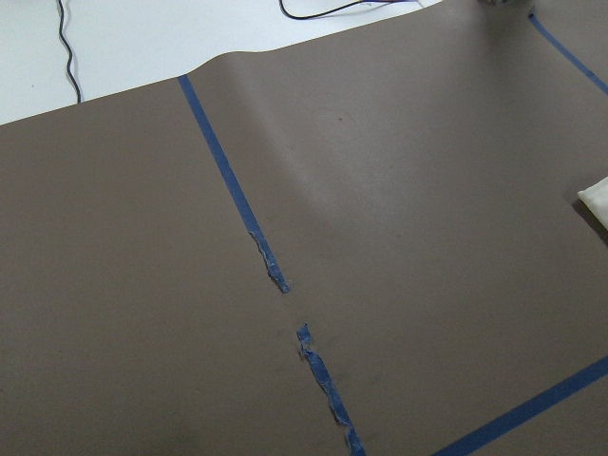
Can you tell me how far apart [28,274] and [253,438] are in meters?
0.209

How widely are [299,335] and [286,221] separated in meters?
0.096

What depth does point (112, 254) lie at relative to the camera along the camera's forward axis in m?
0.344

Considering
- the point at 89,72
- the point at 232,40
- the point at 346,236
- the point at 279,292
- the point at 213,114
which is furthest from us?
the point at 232,40

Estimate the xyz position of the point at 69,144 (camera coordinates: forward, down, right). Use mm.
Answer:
(397, -77, -211)

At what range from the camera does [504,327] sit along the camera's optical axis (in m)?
0.324

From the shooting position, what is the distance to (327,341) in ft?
1.035

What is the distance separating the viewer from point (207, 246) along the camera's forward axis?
1.150 ft

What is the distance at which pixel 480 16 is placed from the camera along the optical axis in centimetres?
51.1

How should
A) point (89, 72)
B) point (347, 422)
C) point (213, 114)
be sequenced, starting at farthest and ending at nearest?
point (89, 72), point (213, 114), point (347, 422)

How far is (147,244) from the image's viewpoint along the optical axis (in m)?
0.350

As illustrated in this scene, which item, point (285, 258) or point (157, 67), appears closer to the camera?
point (285, 258)

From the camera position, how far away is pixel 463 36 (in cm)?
49.2

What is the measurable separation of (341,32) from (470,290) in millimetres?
316

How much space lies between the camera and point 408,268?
13.63 inches

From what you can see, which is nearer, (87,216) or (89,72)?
(87,216)

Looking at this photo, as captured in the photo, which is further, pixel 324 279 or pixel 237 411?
pixel 324 279

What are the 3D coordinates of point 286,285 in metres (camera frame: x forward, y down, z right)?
(0.336, 0.042, -0.014)

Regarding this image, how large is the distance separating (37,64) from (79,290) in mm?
428

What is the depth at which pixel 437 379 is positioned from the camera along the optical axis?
304 millimetres

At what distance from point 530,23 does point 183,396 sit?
0.535 metres

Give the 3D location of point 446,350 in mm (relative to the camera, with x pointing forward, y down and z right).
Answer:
(315, 85, 101)

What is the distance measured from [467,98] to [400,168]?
4.73 inches
